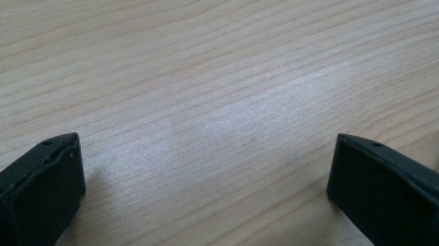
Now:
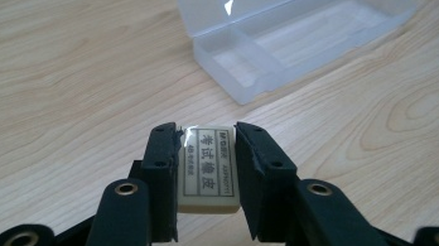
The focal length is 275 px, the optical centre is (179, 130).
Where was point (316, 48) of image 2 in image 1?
out of view
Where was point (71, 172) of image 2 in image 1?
[241, 33]
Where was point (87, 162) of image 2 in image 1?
[260, 24]
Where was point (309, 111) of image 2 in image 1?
out of view
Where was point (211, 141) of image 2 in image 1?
out of view
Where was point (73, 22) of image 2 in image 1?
out of view
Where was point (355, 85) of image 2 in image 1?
out of view
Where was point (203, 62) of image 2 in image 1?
out of view
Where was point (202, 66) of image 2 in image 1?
out of view
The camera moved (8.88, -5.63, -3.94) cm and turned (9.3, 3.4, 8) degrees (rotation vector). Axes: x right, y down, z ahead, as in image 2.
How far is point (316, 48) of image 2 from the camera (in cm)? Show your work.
Same point in image 1: out of view, so can't triangulate
Depth ~ 25.3 cm
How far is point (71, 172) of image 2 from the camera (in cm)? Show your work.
Same point in image 1: (241, 33)
Lens distortion: small
With the camera's turn undone = (241, 33) rotated by (-9.3, -3.4, -8) degrees = (211, 75)
Disparity in x = 211 - 71 = 140 px
Pixels from centre = 211 - 179 = 32 px
Depth = (focal length * move right - pixels from centre * move ahead) / disparity = (275 * 8.88 - 32 * (-3.94)) / 140 = (2442 - (-126.08)) / 140 = 2568.08 / 140 = 18.3 cm
